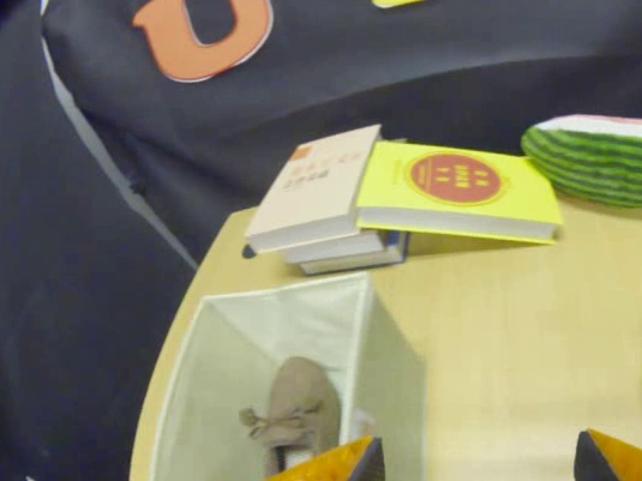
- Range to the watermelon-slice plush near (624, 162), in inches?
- 14.8 in
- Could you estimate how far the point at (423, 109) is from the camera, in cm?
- 68.9 cm
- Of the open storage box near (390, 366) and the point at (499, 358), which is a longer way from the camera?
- the point at (499, 358)
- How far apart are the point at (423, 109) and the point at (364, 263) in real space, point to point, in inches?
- 14.2 in
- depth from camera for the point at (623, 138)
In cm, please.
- 37.0 cm
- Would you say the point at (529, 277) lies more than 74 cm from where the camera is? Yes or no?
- no
